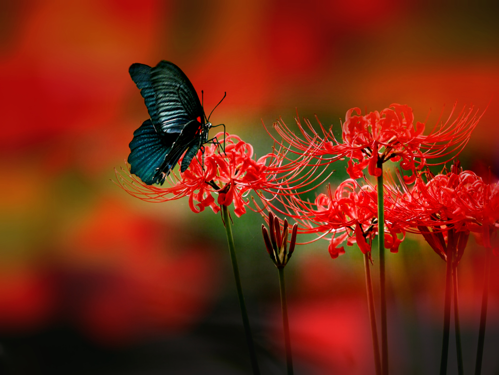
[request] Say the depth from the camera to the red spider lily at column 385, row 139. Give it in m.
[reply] 0.440 meters
